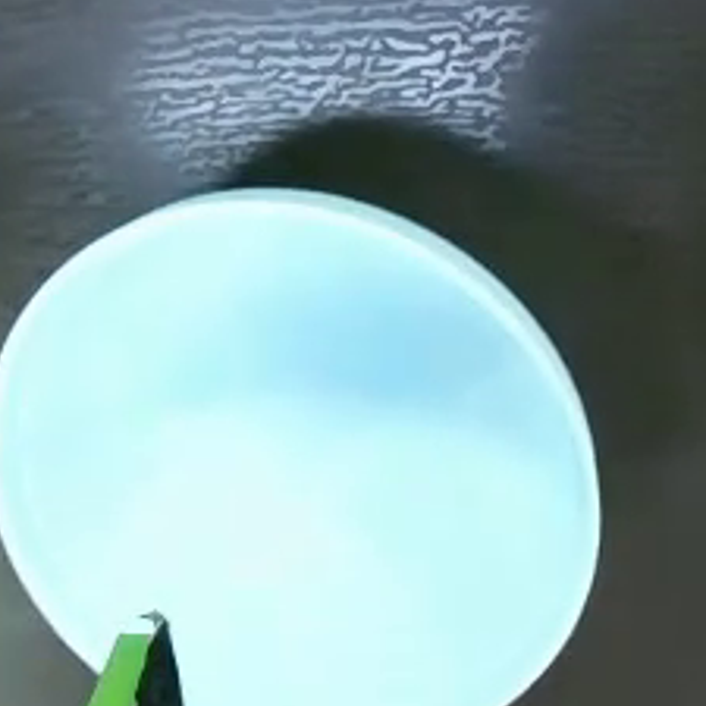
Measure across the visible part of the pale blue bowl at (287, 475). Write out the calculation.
Real span ≈ 11.2 cm
Edge pixels: (29, 301), (567, 641)
Span in the image = √((567 − 29)² + (641 − 301)²) = 636 px
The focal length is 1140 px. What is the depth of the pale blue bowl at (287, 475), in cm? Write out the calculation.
Distance from the camera = focal length × real span / span in the image = 1140 × 11.2 / 636 = 20.1 cm
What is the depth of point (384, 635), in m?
0.207
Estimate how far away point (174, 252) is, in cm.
18.3
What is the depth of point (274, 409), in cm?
19.4
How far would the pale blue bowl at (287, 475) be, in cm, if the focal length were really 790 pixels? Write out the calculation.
Distance from the camera = focal length × real span / span in the image = 790 × 11.2 / 636 = 13.9 cm
